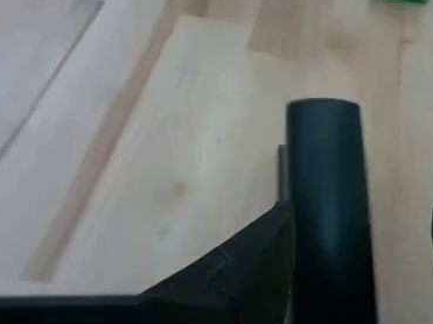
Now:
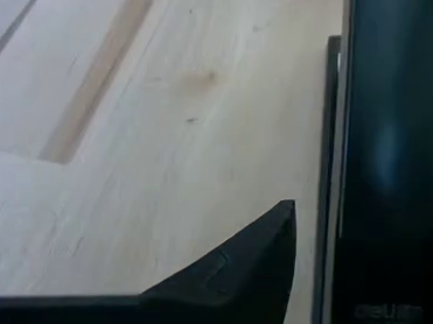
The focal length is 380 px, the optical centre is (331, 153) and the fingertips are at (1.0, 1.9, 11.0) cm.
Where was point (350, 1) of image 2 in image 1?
[288, 128]
